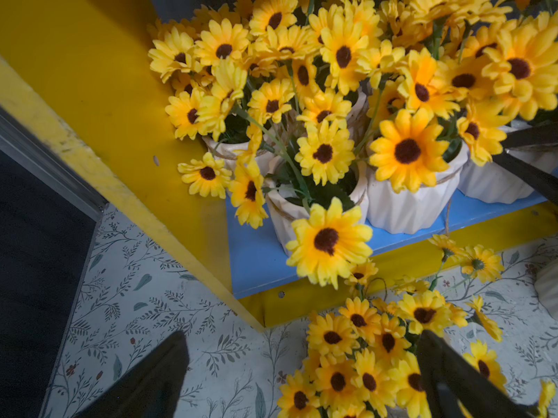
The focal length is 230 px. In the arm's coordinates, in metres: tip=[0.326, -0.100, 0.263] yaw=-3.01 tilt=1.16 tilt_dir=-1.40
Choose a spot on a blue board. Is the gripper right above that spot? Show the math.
Blue board: pixel (260, 270)
Going straight down, the gripper lands at: (314, 374)
Error right in the image ≈ -0.051 m
Error up in the image ≈ 0.081 m
Image right, in the arm's axes = (cos(yaw), sin(yaw)) = (cos(-3.01), sin(-3.01)) = (-0.991, -0.131)
Image up, in the arm's axes = (-sin(yaw), cos(yaw)) = (0.131, -0.991)
Move = error right × image right + error up × image up = -0.051 × (-0.991, -0.131) + 0.081 × (0.131, -0.991) = (0.061, -0.074) m
Goal = tip + move = (0.326, -0.100) + (0.061, -0.074) = (0.387, -0.174) m
Distance to move = √(0.061² + (-0.074)²) = 0.096 m
Lined up (within 0.02 m)? 0.096 ≥ 0.02, so no
